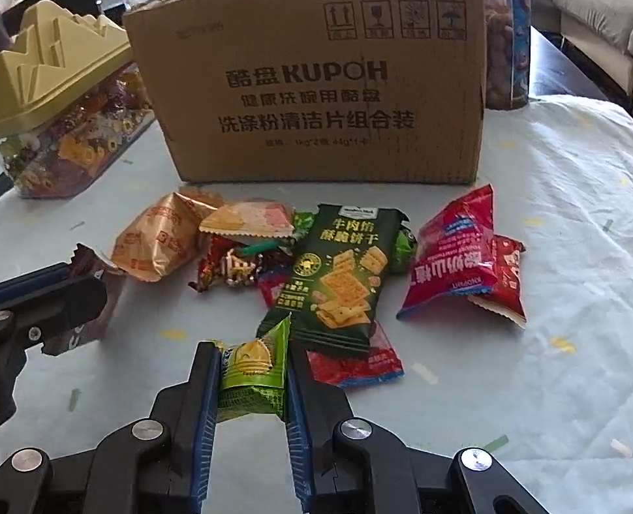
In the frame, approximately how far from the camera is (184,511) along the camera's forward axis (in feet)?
0.194

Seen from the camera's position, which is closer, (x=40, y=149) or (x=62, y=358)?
(x=62, y=358)

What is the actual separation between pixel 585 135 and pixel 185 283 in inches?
14.42

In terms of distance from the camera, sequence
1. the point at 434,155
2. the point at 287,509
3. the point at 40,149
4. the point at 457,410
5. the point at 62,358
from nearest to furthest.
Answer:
1. the point at 287,509
2. the point at 457,410
3. the point at 62,358
4. the point at 434,155
5. the point at 40,149

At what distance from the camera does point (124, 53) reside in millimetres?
357

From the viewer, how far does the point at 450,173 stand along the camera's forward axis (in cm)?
26.6

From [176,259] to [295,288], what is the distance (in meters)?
0.079

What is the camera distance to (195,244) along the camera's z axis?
0.766ft

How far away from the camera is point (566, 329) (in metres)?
0.180

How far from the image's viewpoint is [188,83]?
0.244 metres

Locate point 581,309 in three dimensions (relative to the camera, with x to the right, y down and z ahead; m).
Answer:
(0.148, 0.029, 0.186)

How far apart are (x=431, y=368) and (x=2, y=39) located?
6.440 ft

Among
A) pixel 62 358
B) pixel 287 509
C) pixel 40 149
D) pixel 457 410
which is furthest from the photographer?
pixel 40 149

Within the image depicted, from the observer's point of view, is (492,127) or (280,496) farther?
(492,127)

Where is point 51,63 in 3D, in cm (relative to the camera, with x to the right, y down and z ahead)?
(-24.9, -18.9, 29.3)

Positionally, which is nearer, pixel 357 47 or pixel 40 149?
pixel 357 47

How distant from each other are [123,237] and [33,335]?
0.134 m

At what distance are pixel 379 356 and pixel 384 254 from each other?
4.8 centimetres

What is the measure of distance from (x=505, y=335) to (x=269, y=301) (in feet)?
0.407

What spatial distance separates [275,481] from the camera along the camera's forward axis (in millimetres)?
148

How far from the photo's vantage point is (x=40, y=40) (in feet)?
0.925

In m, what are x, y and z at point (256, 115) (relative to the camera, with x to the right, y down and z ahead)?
(-0.039, -0.095, 0.256)

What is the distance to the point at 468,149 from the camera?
0.249 meters
